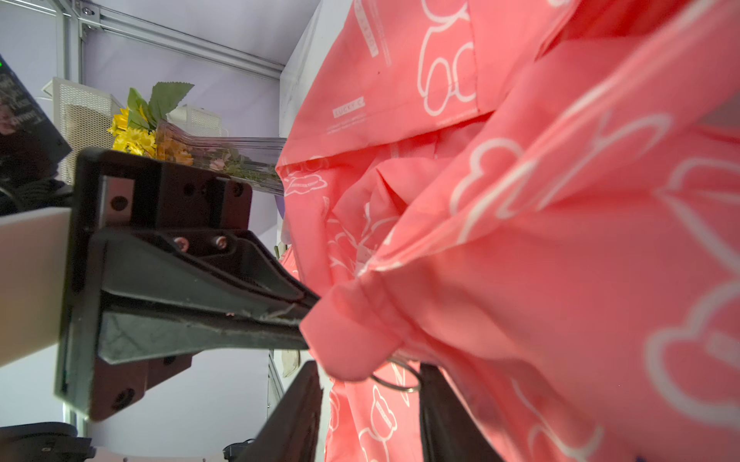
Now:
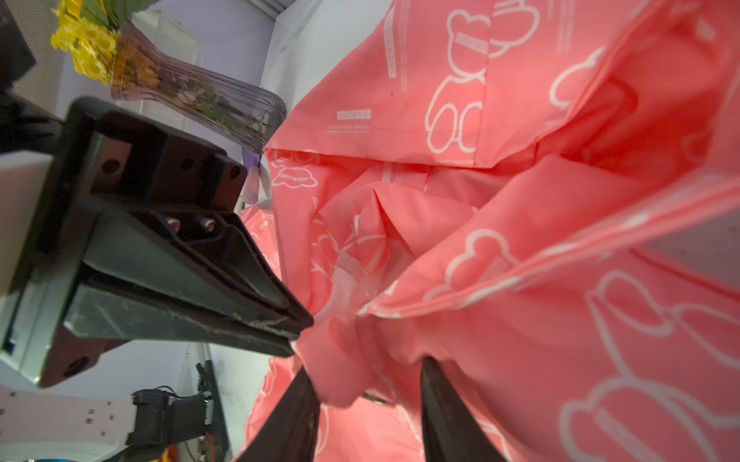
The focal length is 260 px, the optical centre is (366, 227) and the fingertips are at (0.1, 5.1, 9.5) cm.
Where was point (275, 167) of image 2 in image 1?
[287, 181]
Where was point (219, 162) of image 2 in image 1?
[220, 182]
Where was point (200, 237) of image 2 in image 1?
[213, 253]
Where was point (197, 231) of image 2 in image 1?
[211, 250]
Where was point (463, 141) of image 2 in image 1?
[461, 91]
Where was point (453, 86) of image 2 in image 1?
[437, 37]
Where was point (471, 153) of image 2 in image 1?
[472, 100]
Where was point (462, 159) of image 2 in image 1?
[464, 111]
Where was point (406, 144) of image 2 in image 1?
[405, 117]
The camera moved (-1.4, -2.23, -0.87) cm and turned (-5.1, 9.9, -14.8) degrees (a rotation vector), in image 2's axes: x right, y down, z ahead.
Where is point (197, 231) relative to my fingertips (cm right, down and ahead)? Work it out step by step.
Same point in image 1: (211, 250)
Lens distortion: small
With the camera's turn undone = (211, 250) rotated by (5.1, -9.9, 14.8) degrees = (144, 176)
Shift in y = 176 − 231 = -55 px
Pixels from centre = 176 − 227 = -51 px
Depth = (focal length × move down − pixels from centre × move ahead) / shift = (260 × (-2.23) − (-51) × (-0.87)) / (-55) = (-579.8 − 44.37) / (-55) = -624.17 / (-55) = 11.3 cm
Right of the camera = (x − centre x) × depth / focal length = (197 − 366) × 11.3 / 260 = -7.3 cm
Down from the camera = (y − centre y) × depth / focal length = (231 − 227) × 11.3 / 260 = 0.2 cm
From the fingertips = (right, down, depth) − fingertips = (-7.3, 0.2, 11.3) − (0.1, 5.1, 9.5) = (-7.4, -4.9, 1.8) cm
Would closing now pinch that exact spot? no
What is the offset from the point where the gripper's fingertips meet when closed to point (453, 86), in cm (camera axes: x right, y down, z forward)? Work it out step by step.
Same point in image 1: (437, 37)
Lens distortion: small
With the camera's turn undone = (437, 37) rotated by (5.1, -9.9, 14.8) degrees = (443, 30)
Shift in y = 30 − 86 = -56 px
Pixels from centre = 30 − 227 = -197 px
Depth = (focal length × move down − pixels from centre × move ahead) / shift = (260 × (-2.23) − (-197) × (-0.87)) / (-56) = (-579.8 − 171.39) / (-56) = -751.19 / (-56) = 13.4 cm
Right of the camera ≈ 4.5 cm
Down from the camera ≈ -6.8 cm
From the fingertips = (right, down, depth) − fingertips = (4.5, -6.8, 13.4) − (0.1, 5.1, 9.5) = (4.4, -11.9, 3.9) cm
Would closing now pinch that exact spot? no
